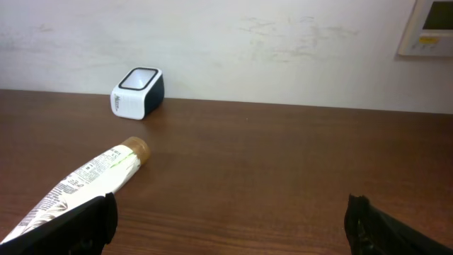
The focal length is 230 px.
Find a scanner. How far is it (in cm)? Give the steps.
Pixel: (138, 92)
Opposite edges: (110, 93), (164, 93)
Span in the image = 164 - 110 = 54 px
True span ≈ 12.7 cm
Distance = focal length · true span / span in the image = 230 · 12.7 / 54 = 54.1 cm
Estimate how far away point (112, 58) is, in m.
0.611
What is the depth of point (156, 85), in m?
0.548
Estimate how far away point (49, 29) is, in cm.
59.3
